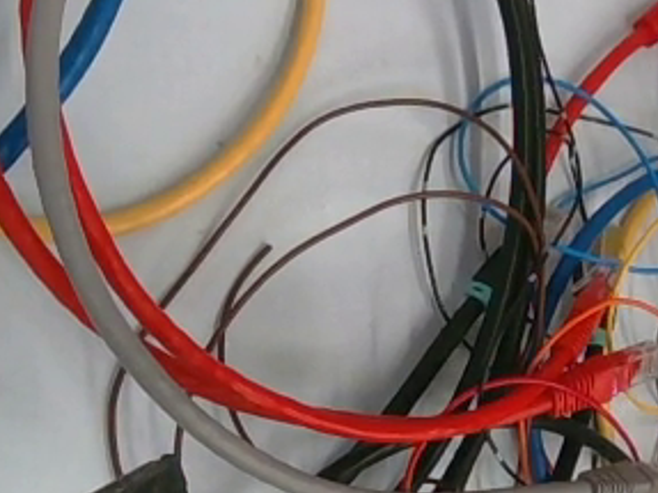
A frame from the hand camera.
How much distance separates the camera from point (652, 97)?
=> approx. 0.336 meters
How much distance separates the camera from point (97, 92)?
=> approx. 0.242 meters
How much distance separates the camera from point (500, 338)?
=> approx. 0.274 meters
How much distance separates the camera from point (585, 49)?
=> approx. 0.320 meters
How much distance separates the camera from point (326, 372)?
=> approx. 0.268 meters
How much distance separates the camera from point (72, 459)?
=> approx. 0.233 meters
